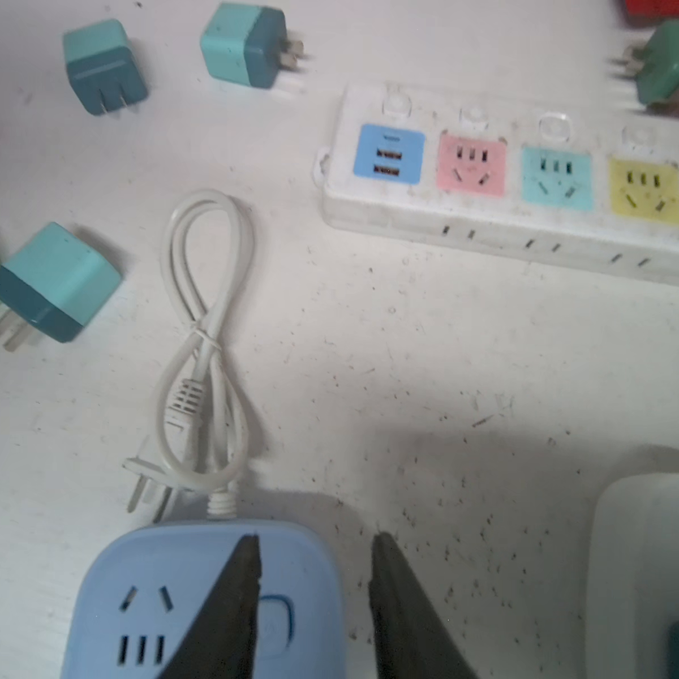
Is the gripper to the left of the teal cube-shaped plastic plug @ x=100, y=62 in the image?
No
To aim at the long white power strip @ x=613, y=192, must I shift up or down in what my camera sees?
up
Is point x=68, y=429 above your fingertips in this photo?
Yes
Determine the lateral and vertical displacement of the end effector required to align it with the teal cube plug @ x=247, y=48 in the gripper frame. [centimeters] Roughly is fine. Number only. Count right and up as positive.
-4, 13
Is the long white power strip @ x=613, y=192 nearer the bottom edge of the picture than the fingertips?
No
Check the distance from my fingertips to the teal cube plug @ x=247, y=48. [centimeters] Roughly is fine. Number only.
26
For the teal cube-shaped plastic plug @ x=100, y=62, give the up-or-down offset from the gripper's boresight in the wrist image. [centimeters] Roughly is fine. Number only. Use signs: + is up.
12
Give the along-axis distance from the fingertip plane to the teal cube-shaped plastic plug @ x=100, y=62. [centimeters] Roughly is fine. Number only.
22
